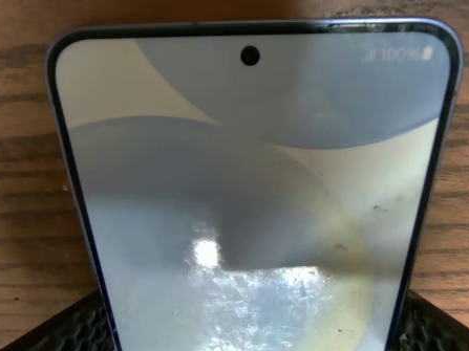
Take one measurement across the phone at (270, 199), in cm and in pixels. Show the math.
Real span: about 7.6 cm
Opposite edges: (76, 203), (429, 196)
Span in the image = sqrt((429 - 76)^2 + (203 - 196)^2) = 353 px
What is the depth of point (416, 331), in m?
0.071
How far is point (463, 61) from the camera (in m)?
0.068
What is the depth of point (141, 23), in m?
0.065
